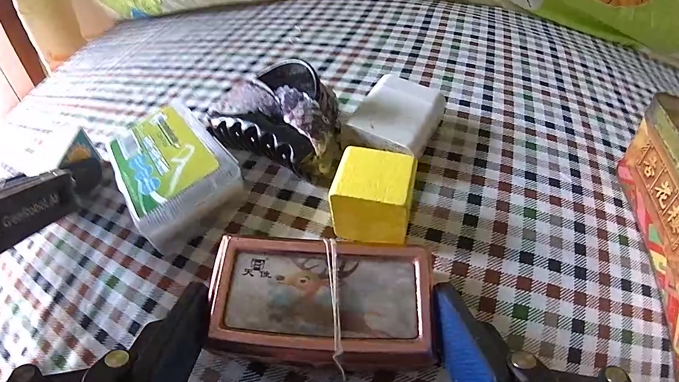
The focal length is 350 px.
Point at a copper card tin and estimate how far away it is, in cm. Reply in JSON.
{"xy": [271, 296], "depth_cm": 10.7}
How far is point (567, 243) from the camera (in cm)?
12.7
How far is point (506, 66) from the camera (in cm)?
21.9
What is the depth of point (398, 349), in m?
0.10
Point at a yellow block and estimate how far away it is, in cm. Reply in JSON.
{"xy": [372, 183], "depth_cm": 12.5}
